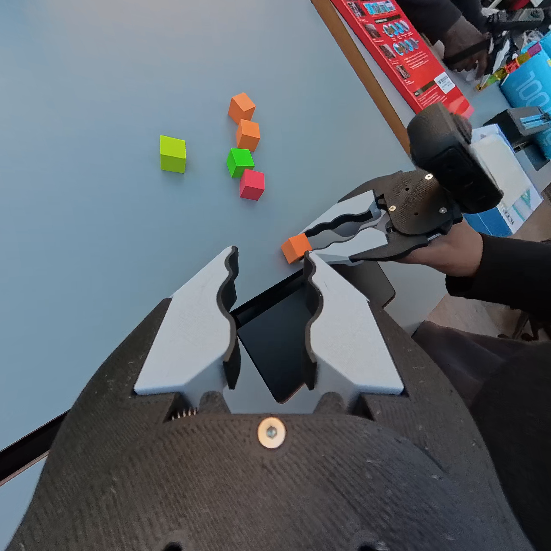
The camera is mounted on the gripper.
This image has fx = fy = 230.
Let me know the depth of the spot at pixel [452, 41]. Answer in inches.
28.2in, roughly.
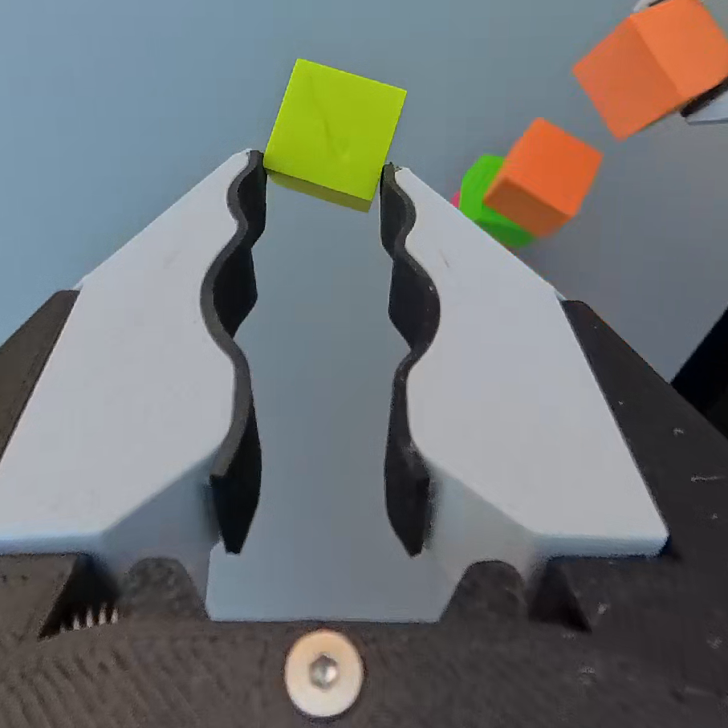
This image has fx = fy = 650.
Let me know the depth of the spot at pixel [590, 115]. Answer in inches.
11.2in, roughly.
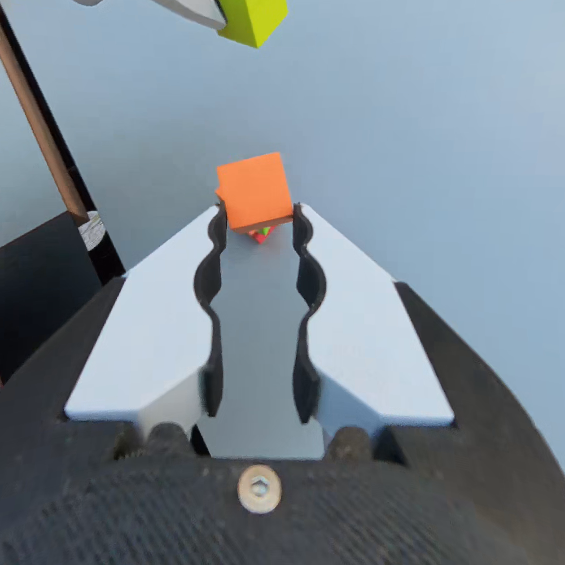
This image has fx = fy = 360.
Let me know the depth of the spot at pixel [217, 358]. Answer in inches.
3.0in, roughly.
